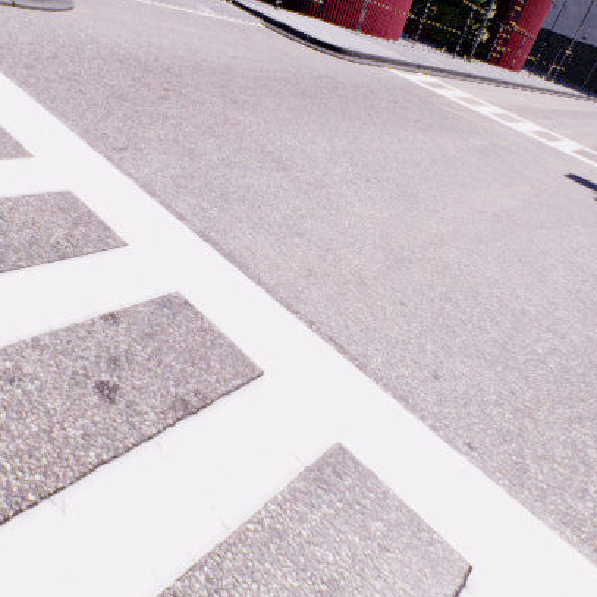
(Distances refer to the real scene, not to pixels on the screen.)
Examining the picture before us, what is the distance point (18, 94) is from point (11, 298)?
128 inches

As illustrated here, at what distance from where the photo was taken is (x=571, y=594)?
2.15 m

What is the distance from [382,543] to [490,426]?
3.71 feet

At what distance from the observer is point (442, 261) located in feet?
14.8

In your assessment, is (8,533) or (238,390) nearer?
(8,533)

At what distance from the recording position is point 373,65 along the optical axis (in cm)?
1447

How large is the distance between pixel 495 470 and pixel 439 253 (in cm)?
250

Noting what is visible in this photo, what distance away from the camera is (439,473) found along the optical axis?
8.25 feet

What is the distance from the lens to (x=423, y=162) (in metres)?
7.15

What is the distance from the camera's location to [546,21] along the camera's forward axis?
56.5 m

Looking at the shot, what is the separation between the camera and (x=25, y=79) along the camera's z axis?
533 cm

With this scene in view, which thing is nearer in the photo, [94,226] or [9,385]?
[9,385]

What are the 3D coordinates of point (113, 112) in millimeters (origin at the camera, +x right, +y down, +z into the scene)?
(-2001, -2063, 5278)

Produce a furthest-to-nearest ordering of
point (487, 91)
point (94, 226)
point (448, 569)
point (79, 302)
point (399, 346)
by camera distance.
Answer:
point (487, 91) → point (94, 226) → point (399, 346) → point (79, 302) → point (448, 569)

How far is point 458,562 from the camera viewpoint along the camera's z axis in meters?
2.16

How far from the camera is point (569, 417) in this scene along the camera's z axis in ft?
10.3

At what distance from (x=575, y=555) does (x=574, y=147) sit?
14.3 meters

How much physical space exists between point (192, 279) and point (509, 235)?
13.6ft

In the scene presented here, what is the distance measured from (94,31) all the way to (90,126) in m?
4.25

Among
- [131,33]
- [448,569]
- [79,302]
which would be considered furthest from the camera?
[131,33]

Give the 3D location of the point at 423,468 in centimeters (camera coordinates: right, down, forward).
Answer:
(67, 89, 251)

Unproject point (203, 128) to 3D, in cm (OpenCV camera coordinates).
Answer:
(-112, -205, 564)

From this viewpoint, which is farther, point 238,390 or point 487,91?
point 487,91
